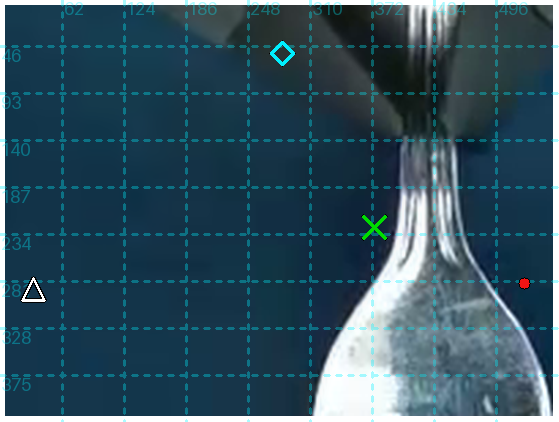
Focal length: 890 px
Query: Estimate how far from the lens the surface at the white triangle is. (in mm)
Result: 121
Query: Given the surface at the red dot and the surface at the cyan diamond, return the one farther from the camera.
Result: surface at the red dot
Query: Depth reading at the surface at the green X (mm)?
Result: 122
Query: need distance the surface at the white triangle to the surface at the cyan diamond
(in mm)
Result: 57
